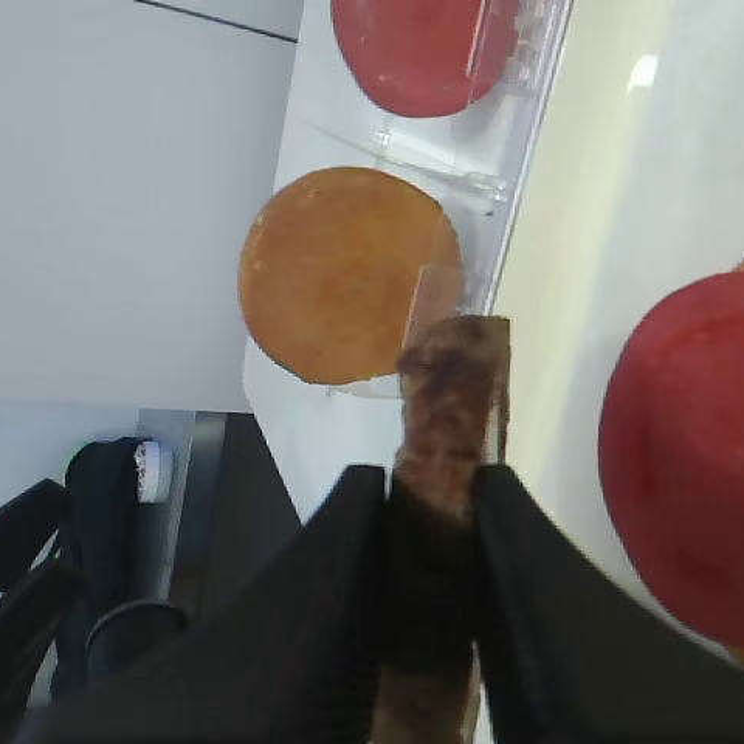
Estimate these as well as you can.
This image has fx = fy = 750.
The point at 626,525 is 3 cm above the table.
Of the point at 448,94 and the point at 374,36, the point at 374,36 is higher.
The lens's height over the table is 16 cm.
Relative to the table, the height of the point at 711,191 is 0 cm.
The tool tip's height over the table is 10 cm.
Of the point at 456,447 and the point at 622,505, the point at 456,447 is higher.
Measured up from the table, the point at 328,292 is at 7 cm.
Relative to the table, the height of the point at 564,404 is 0 cm.
